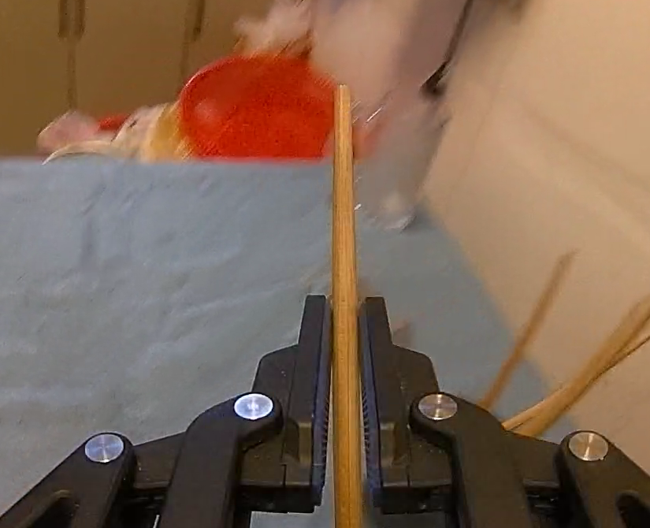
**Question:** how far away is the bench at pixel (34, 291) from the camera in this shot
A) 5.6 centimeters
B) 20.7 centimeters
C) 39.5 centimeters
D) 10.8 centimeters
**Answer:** C

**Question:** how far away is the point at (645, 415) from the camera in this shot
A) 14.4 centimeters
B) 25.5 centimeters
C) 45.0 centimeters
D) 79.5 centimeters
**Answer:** C

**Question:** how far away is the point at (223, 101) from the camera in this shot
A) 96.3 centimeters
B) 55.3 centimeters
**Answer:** A

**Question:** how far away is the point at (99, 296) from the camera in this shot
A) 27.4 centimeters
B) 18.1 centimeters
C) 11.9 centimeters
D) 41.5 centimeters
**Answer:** D

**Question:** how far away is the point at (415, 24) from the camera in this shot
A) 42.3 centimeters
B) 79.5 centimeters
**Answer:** B

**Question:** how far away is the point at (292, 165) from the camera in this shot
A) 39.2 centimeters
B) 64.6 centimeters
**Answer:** B

